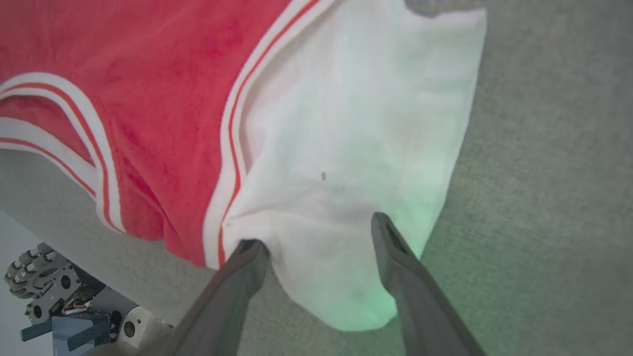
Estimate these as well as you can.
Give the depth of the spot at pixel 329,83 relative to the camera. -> That's 102 millimeters.
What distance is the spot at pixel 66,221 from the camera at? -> Approximately 162 millimeters.
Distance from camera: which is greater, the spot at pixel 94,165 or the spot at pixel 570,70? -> The spot at pixel 94,165 is deeper.
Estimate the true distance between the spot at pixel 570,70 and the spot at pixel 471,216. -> It comes to 71 millimeters.
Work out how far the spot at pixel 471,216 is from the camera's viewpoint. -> Looks like 105 millimeters.
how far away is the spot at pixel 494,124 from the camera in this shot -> I'd say 100 millimeters.
